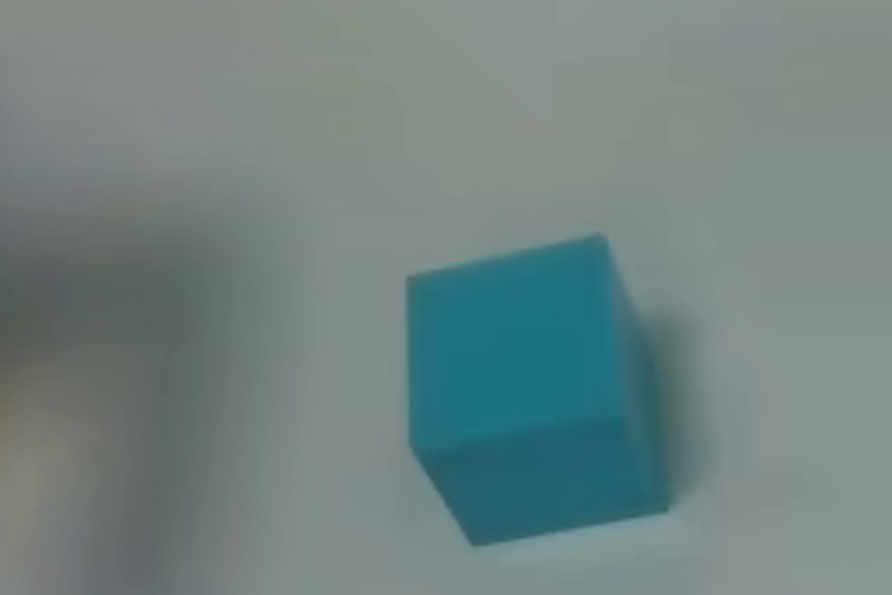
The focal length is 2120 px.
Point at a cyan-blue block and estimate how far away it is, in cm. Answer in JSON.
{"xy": [536, 428], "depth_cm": 36.3}
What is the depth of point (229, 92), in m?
0.484
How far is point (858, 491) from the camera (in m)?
0.388
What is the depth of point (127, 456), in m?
0.431
